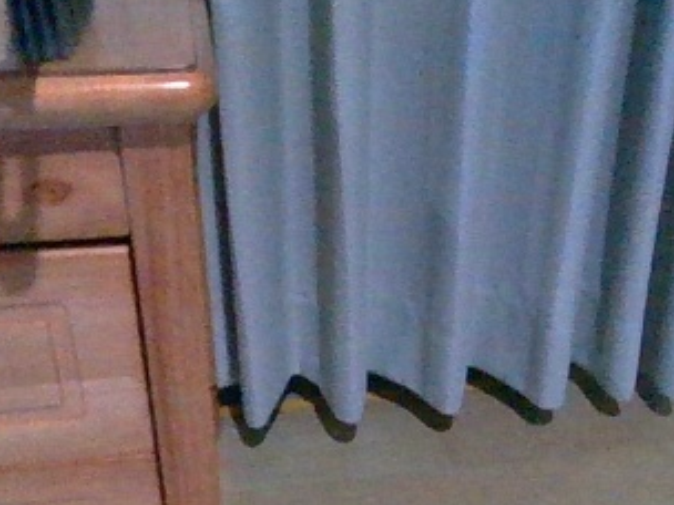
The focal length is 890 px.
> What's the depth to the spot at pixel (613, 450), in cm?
approx. 105.2 centimeters
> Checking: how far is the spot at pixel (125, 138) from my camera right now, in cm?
approx. 48.1 centimeters
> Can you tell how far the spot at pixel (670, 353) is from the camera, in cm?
approx. 100.5 centimeters
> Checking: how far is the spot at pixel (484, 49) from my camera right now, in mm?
approx. 815 millimeters
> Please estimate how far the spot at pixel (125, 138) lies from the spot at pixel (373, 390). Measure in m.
approx. 0.706 meters
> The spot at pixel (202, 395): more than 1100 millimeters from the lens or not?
no
